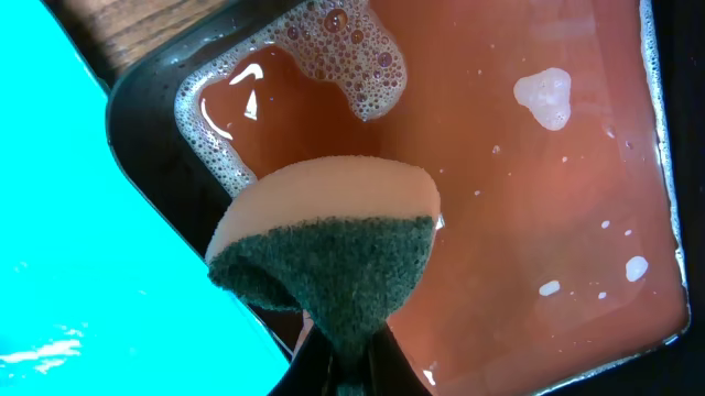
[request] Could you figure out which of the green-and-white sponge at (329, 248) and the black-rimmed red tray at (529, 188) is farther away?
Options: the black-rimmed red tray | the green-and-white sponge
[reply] the black-rimmed red tray
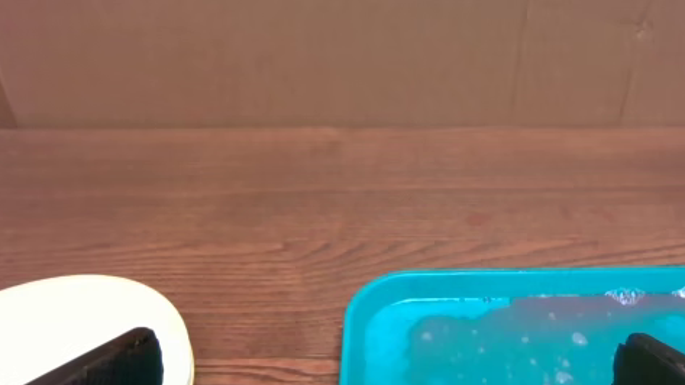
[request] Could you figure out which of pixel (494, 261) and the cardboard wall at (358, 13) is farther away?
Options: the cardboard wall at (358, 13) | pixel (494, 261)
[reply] the cardboard wall at (358, 13)
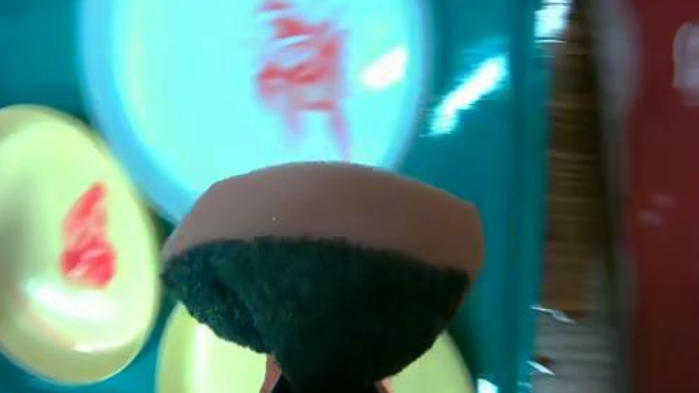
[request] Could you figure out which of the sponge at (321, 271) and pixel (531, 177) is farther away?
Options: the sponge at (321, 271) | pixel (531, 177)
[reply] pixel (531, 177)
